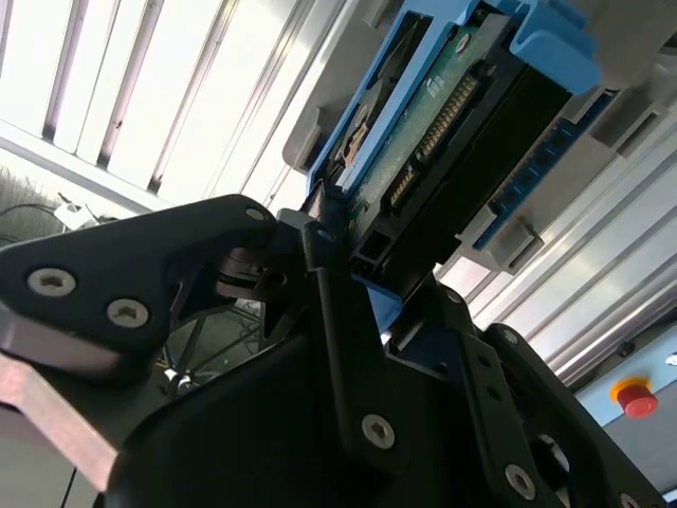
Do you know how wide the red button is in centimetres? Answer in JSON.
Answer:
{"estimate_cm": 3}
